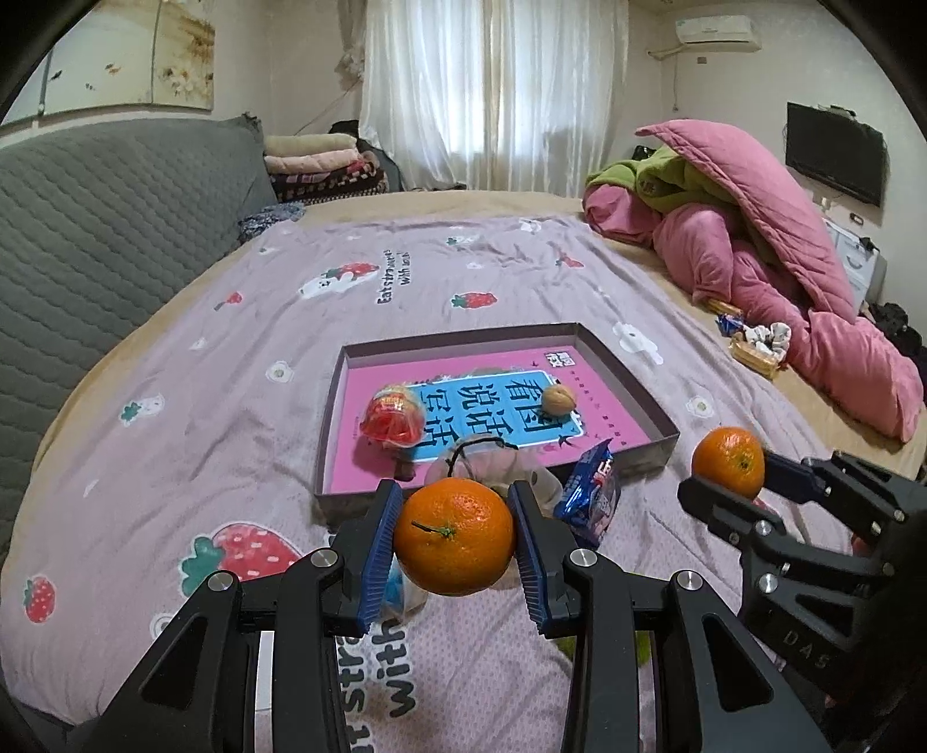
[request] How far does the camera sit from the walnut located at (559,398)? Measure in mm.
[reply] Roughly 324 mm
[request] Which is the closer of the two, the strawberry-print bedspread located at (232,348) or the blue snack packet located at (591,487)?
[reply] The blue snack packet
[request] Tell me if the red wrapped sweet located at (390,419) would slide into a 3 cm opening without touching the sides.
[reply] No
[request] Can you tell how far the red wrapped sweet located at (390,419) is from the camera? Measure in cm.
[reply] Roughly 27.8 cm
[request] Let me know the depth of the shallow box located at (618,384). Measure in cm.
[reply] Roughly 36.3 cm
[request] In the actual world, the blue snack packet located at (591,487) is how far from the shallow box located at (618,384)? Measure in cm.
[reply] Roughly 18.2 cm
